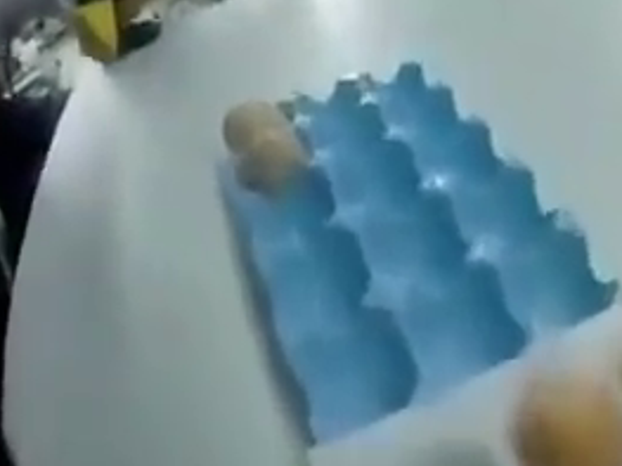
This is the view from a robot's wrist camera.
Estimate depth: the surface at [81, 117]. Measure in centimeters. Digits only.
52.2

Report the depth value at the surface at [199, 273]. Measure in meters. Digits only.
0.292

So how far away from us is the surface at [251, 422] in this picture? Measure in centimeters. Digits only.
21.7

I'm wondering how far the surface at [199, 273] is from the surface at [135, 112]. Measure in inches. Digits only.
10.4

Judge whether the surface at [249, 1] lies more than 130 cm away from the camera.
no

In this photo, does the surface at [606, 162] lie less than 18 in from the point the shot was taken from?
yes

